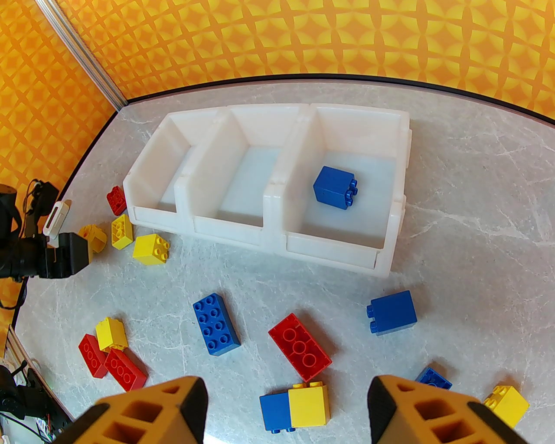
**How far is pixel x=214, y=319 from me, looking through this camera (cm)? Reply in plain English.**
Approximately 30.4 centimetres.

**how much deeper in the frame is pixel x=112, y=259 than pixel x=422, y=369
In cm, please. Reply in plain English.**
I'd say 18.0 centimetres.

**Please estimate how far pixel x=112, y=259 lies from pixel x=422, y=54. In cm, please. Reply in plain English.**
62.0 centimetres

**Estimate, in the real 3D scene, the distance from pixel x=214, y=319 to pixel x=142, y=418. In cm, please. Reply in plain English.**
I'd say 24.3 centimetres.

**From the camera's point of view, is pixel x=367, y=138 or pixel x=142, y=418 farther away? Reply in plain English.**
That's pixel x=367, y=138.

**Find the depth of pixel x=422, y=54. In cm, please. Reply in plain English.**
The depth is 36.7 centimetres.

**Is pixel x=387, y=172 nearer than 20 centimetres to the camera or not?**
Nope

